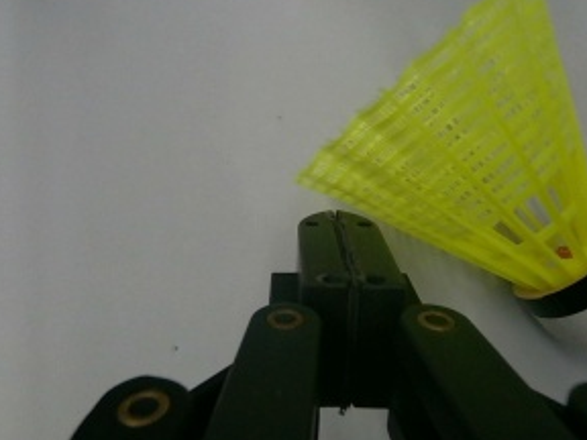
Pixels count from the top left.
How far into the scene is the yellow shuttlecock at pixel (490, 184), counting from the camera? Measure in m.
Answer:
roughly 0.087 m
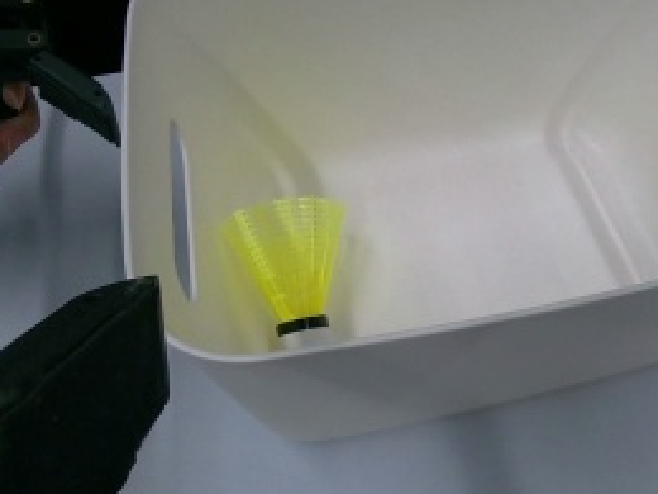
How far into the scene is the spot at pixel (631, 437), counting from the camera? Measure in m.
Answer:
roughly 0.259 m
